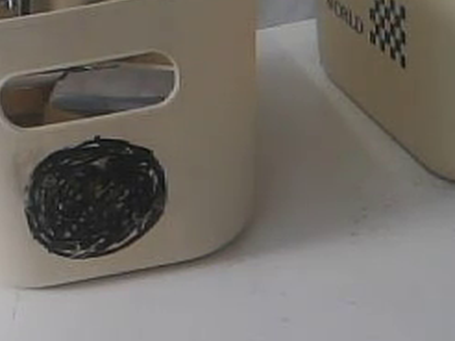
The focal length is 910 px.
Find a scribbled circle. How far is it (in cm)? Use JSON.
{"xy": [97, 191], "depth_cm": 45.6}
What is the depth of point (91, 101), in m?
0.544
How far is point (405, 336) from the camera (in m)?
0.421
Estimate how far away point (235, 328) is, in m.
0.444
